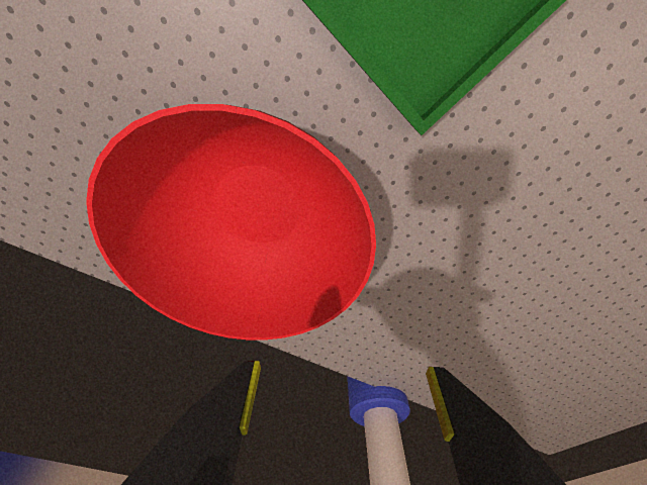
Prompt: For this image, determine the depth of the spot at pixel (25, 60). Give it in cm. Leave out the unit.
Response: 18.6

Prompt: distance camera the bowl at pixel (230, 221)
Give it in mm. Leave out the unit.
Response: 251

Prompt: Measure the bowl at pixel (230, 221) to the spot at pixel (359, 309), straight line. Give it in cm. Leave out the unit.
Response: 17.0

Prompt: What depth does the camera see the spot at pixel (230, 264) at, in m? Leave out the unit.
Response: 0.263

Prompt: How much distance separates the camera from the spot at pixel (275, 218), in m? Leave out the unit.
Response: 0.249

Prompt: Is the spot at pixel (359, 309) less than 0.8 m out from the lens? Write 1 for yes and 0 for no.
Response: 1

